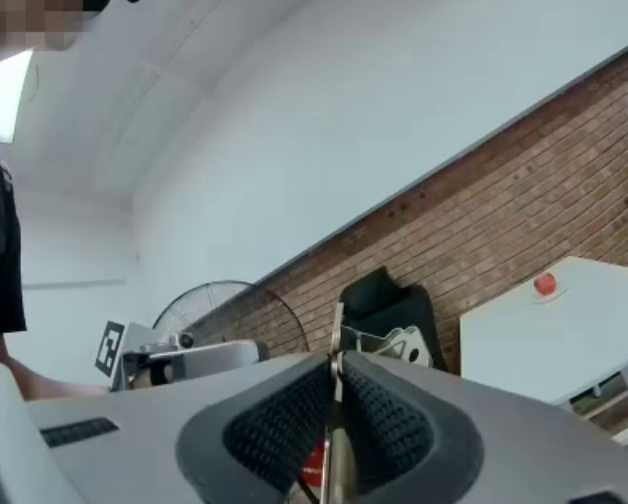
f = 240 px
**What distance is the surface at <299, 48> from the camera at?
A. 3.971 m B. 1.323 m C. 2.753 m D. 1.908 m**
B. 1.323 m

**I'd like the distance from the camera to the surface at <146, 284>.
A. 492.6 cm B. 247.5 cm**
B. 247.5 cm

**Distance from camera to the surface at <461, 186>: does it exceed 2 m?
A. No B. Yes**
A. No

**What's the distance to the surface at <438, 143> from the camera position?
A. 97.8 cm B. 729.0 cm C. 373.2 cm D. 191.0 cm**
A. 97.8 cm

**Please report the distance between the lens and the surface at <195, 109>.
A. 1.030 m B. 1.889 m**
B. 1.889 m

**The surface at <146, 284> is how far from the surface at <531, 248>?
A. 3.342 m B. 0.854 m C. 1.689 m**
A. 3.342 m

